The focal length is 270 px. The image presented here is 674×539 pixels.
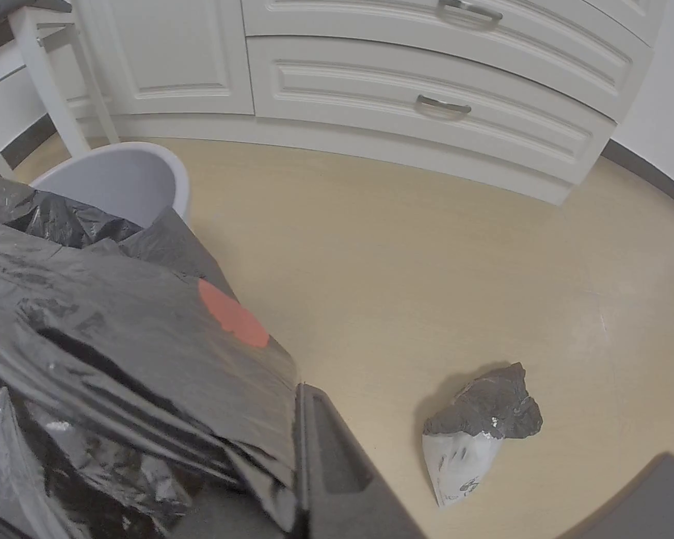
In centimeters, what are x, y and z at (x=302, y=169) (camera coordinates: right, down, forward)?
(-7.2, -22.1, 56.4)

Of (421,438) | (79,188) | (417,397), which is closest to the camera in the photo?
(79,188)

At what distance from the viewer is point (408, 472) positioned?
0.906ft

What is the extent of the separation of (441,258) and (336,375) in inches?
10.51

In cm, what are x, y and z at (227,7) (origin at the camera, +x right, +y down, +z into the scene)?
(-18.3, -48.9, 33.4)

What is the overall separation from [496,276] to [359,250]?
0.250 meters

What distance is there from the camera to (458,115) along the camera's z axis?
18.67 inches

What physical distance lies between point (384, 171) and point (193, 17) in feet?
1.726

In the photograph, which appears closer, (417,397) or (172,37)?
(417,397)

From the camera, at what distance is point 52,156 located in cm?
54.1

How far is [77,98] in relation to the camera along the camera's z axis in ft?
1.571

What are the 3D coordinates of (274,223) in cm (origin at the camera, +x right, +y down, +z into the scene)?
(-11.0, -8.2, 46.6)

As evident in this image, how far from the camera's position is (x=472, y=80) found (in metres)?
0.409

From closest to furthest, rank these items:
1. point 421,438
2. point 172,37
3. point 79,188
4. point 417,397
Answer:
point 79,188, point 421,438, point 417,397, point 172,37

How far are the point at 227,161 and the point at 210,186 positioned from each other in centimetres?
9.9

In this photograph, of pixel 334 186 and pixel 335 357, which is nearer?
pixel 335 357

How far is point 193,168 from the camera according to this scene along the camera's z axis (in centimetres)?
53.6

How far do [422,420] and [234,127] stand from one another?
0.695m

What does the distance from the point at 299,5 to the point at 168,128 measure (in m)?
0.484

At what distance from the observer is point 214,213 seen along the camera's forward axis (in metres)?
0.465

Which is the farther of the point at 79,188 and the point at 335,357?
the point at 335,357

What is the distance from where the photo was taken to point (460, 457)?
0.231 meters

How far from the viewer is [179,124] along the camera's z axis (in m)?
0.571
